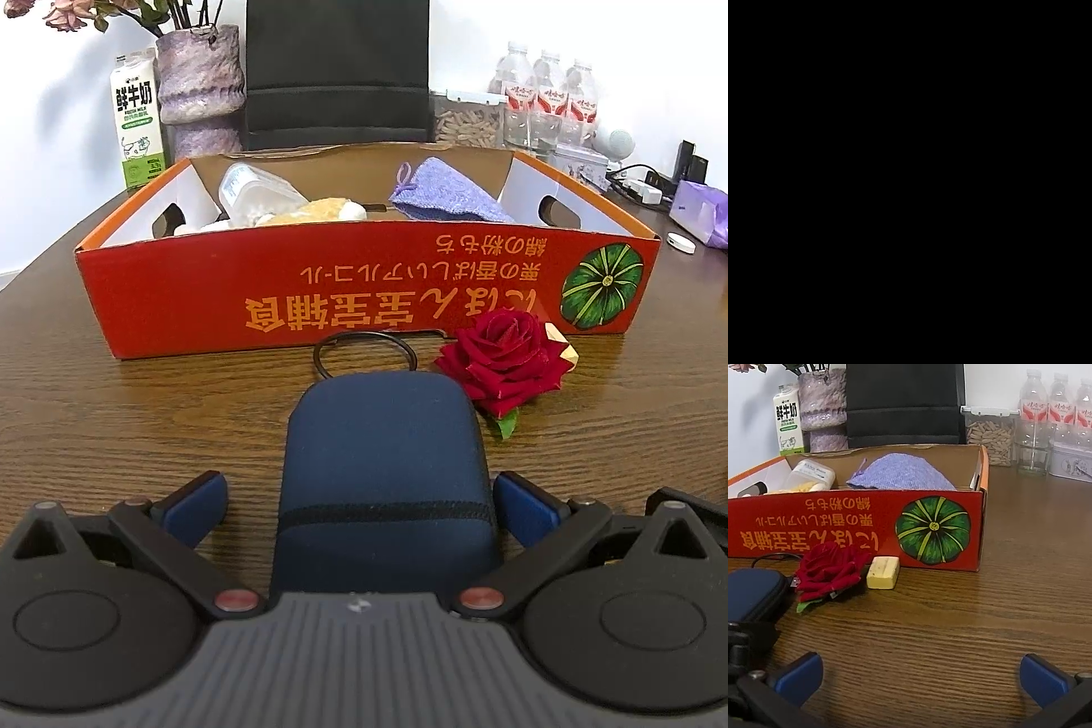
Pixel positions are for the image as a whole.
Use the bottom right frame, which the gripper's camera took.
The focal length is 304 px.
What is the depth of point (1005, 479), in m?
0.516
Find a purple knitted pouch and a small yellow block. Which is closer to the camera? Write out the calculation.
Purple knitted pouch: pixel (902, 475), depth ≈ 32.3 cm
Small yellow block: pixel (883, 572), depth ≈ 24.3 cm
Comparison: 24.3 < 32.3
Closer to the camera: small yellow block
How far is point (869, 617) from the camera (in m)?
0.218
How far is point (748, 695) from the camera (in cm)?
7.2
